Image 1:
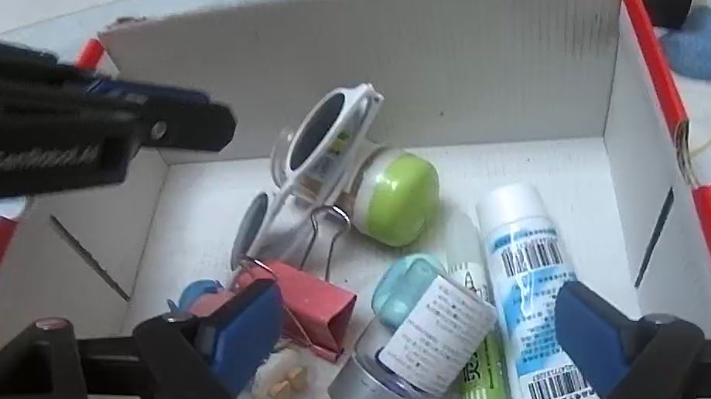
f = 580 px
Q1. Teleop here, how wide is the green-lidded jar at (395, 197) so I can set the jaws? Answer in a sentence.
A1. The span of the green-lidded jar at (395, 197) from edge to edge is 4.3 centimetres.

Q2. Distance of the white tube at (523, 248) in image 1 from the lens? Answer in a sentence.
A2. The depth of the white tube at (523, 248) in image 1 is 25.2 centimetres.

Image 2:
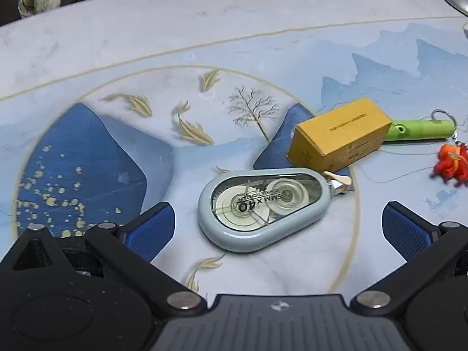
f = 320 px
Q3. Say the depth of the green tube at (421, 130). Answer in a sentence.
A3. The estimated depth of the green tube at (421, 130) from the camera is 25.5 centimetres.

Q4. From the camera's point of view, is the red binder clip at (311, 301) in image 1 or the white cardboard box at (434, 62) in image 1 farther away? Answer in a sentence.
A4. Out of the white cardboard box at (434, 62) in image 1 and the red binder clip at (311, 301) in image 1, the one further from the camera is the white cardboard box.

